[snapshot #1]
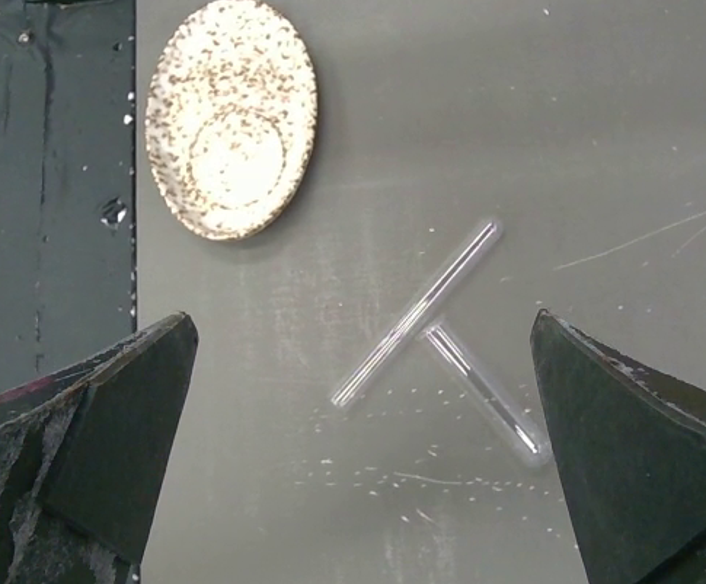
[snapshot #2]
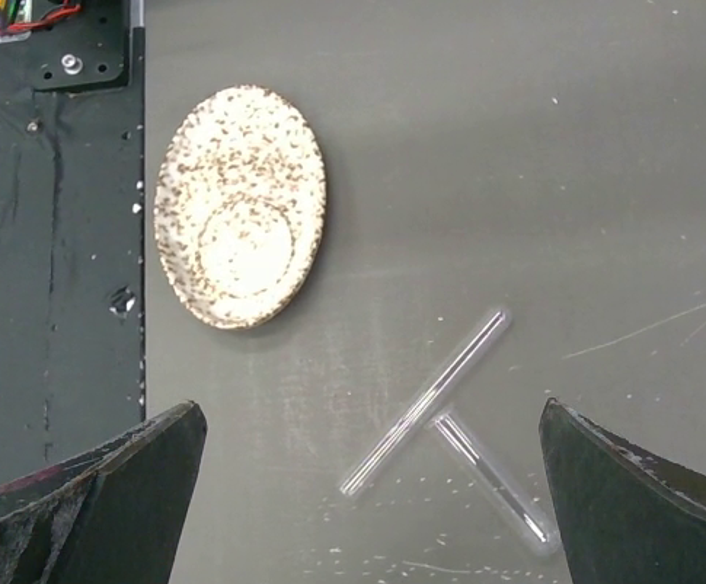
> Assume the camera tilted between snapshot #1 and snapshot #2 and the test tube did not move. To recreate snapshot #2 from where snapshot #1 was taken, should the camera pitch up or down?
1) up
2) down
1
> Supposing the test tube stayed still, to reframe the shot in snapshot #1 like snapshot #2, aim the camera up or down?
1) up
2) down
1
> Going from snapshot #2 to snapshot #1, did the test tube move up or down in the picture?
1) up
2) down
1
